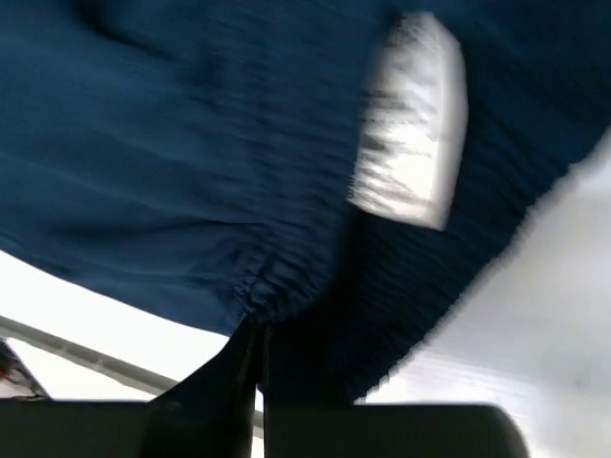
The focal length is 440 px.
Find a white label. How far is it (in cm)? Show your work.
Position in the image: (409, 122)
Endpoints: (367, 109), (466, 129)
Apparent size = √((466 − 367)² + (129 − 109)²) = 101 px
True size ≈ 2.4 cm
Distance = focal length × true size / apparent size = 440 × 2.4 / 101 = 10.5 cm
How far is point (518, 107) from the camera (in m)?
0.098
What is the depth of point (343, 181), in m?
0.120
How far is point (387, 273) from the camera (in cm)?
13.1
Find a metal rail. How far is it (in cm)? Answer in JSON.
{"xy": [38, 338], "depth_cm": 40.9}
